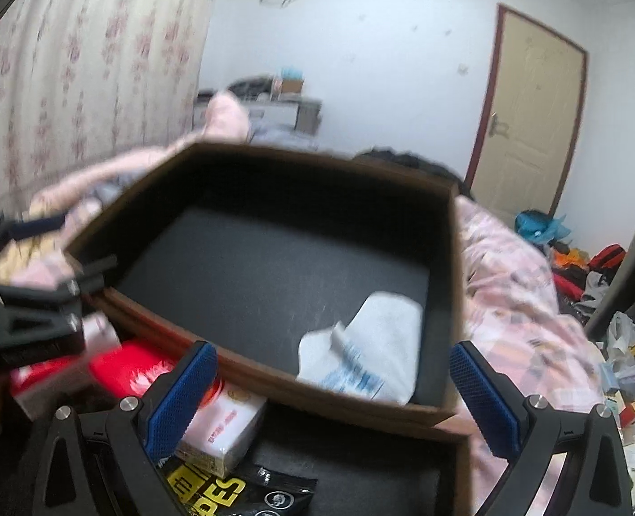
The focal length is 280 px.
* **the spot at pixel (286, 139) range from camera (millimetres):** 833
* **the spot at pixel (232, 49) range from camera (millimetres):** 1895
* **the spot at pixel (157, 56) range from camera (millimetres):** 1296
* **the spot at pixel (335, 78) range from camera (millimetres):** 1898
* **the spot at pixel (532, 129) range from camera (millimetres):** 1469
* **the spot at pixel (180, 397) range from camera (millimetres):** 75
